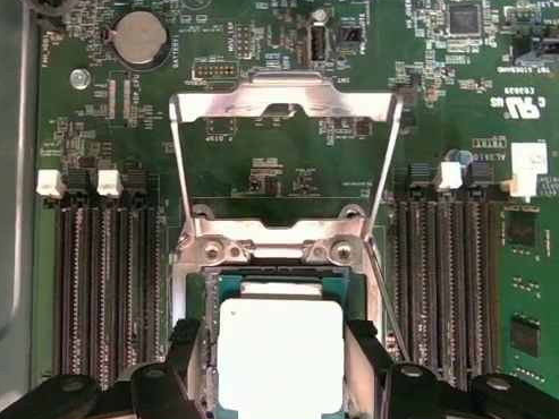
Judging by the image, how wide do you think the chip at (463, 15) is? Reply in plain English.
The span of the chip at (463, 15) from edge to edge is 1.1 centimetres.

